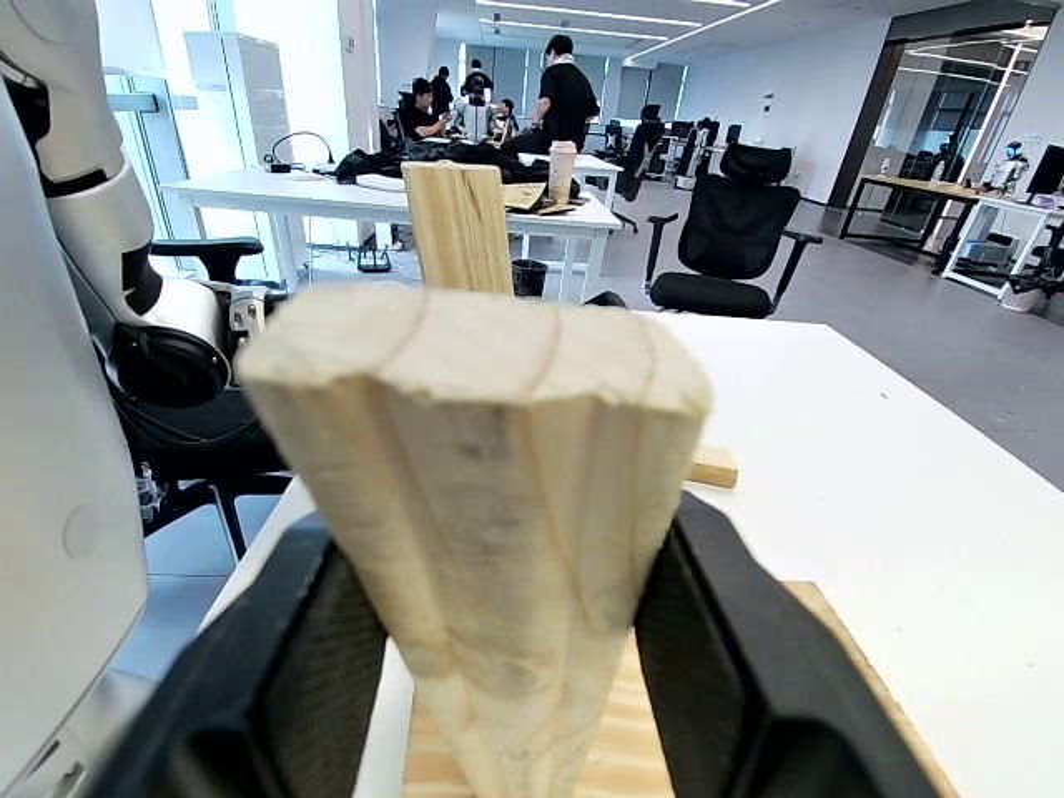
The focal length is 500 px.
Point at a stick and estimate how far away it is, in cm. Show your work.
Pixel: (456, 506)
Opposite edges: (364, 584), (707, 390)
Size in the image = sqrt((707 - 364)**2 + (584 - 390)**2) = 394 px
Real size ~ 5.3 cm
Depth = focal length * real size / size in the image = 500 * 5.3 / 394 = 6.7 cm
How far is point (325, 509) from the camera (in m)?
0.064
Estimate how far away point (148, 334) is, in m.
0.306
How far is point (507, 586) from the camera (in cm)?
6.9
